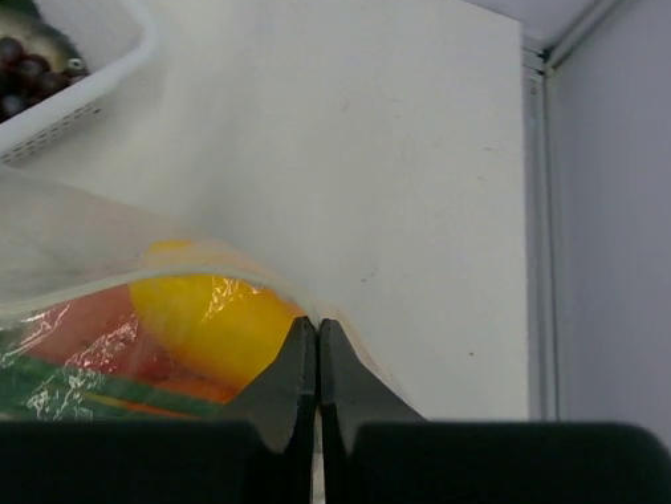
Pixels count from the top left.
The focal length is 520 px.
**What's the range from the camera to point x=244, y=127? Report lengths in centimeters. Just the number.**
51.1

**Tell me if point x=32, y=120 is beyond 60 centimetres from the camera.**
No

**How distant is point x=618, y=287 from point x=32, y=120? Report lengths in centimeters. Just the number.**
54.6

